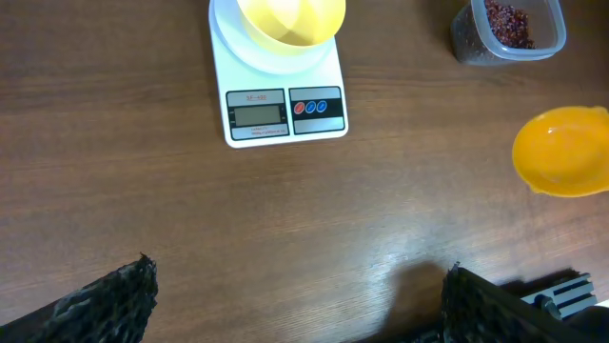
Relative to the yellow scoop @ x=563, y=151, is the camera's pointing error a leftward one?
Yes.
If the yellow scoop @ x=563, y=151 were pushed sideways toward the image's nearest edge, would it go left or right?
Right.
